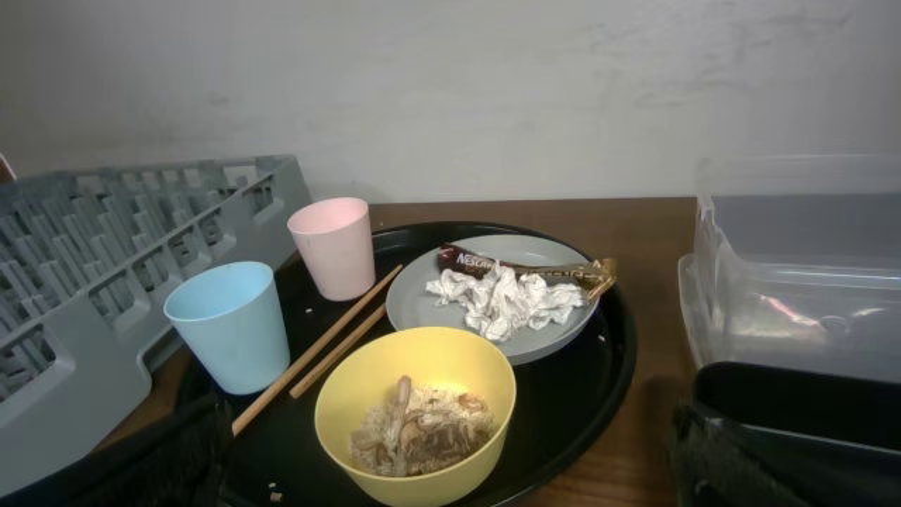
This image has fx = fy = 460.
Prompt: fingertips to the left of the light-blue cup at pixel (211, 323)? Answer yes or no.
Response: no

Prompt: right or left: where does the pink cup at pixel (348, 241) have to go to get to the light-blue cup at pixel (211, 323)?
Response: left

Prompt: How do I get the yellow bowl at pixel (448, 358) to the location of the light-blue cup at pixel (211, 323)? Answer in camera directions: left/right, up/down, forward/back. Round it.
Response: left 16 cm, up 3 cm, back 2 cm

Prompt: in the photo, which way should the gripper shift sideways to get out of the way of the grey-green plate at pixel (527, 251)?
Response: left

Prompt: From where the camera sits, is the grey-green plate at pixel (527, 251) closer or farther than the light-blue cup at pixel (211, 323)?
Response: farther

